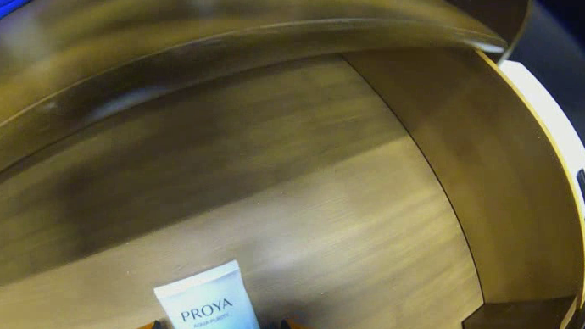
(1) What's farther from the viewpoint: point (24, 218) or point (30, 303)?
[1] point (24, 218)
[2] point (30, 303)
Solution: 1
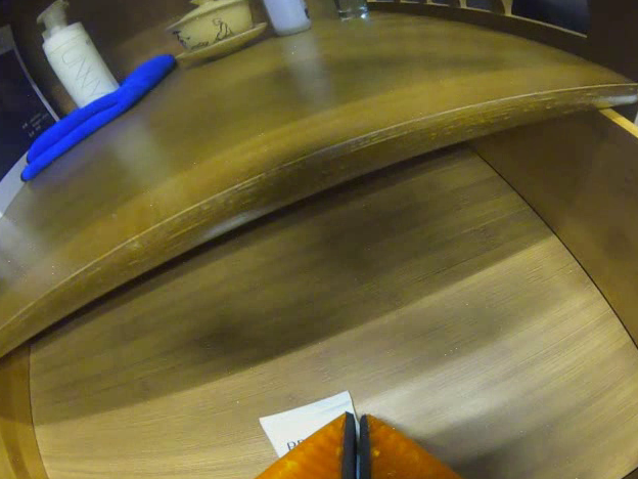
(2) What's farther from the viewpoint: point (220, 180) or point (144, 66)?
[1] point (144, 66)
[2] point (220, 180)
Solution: 1
